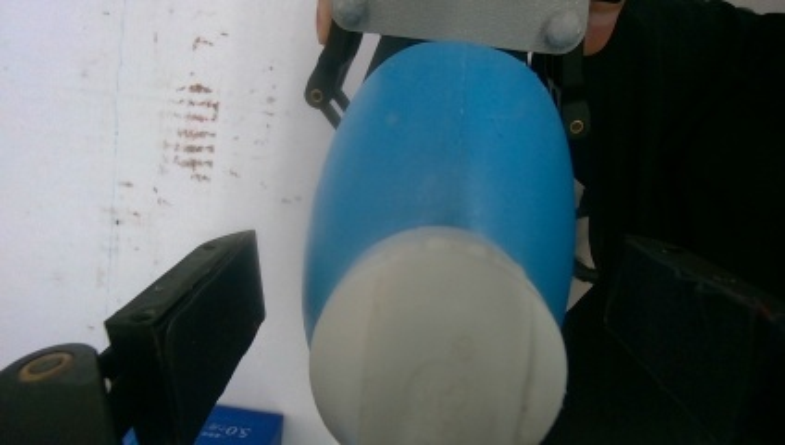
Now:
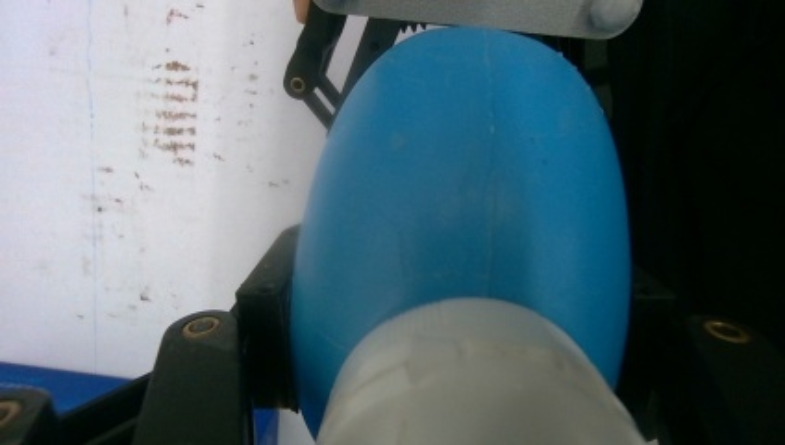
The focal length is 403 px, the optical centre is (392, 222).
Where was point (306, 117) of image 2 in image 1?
[319, 136]
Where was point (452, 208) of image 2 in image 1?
moved
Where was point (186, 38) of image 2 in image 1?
[209, 62]
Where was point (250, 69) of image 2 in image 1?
[269, 92]
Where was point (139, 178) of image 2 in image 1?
[158, 193]
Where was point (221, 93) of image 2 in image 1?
[240, 114]
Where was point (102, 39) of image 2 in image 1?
[132, 63]
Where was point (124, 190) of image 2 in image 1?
[143, 204]
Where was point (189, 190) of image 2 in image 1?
[205, 204]
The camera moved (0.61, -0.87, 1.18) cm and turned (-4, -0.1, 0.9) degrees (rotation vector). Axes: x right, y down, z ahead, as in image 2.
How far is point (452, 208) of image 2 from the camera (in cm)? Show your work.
Match in image 1: it moved, so can't triangulate
Depth by eye ≈ 6.3 cm
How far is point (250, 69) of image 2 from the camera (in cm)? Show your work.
Match in image 1: (269, 92)
Lens distortion: small
Without the rotation = (269, 92) rotated by (4, 0.1, -0.9) degrees = (264, 62)
Shift in x = 264 - 250 = 14 px
Pixels from centre = 264 - 392 = -128 px
Depth = (focal length × move right - pixels from centre × move ahead) / shift = (403 × 0.61 - (-128) × 1.18) / 14 = (245.83 - (-151.04)) / 14 = 396.87 / 14 = 28.3 cm
